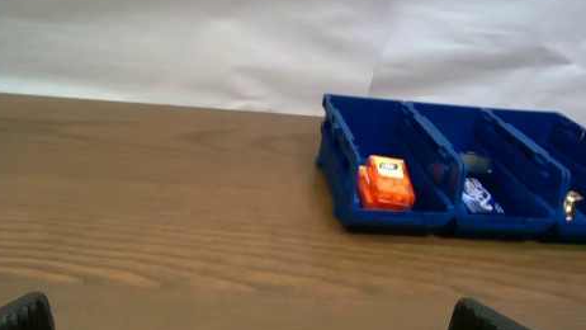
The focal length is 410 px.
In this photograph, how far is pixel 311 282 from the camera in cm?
34.0

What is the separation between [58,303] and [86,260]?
0.152 ft

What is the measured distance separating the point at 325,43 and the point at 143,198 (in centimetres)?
33.2

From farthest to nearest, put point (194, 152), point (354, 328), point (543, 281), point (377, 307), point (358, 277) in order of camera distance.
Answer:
point (194, 152) > point (543, 281) > point (358, 277) > point (377, 307) > point (354, 328)

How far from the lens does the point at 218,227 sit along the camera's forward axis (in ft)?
1.248

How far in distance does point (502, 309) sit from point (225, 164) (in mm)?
303

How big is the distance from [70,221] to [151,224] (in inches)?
2.90

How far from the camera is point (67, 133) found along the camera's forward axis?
1.591ft

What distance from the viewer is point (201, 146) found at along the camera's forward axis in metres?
0.507

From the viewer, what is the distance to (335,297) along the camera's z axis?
331 mm

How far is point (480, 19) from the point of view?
591 mm

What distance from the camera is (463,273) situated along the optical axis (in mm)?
381

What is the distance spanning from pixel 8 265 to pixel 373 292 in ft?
0.962

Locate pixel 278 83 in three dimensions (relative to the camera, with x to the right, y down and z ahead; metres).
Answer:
(-0.023, -0.118, 0.599)

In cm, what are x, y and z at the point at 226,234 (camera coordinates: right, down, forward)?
(-6.2, 6.4, 37.5)

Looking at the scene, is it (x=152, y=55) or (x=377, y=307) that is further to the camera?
(x=152, y=55)

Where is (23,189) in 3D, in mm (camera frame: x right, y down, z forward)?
(-268, 25, 378)

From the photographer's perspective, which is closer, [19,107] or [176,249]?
[176,249]

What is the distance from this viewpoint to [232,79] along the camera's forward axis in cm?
58.9

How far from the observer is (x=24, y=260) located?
304 millimetres

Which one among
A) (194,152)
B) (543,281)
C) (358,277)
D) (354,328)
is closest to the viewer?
(354,328)

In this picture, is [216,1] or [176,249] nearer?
[176,249]

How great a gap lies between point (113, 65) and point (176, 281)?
1.230ft
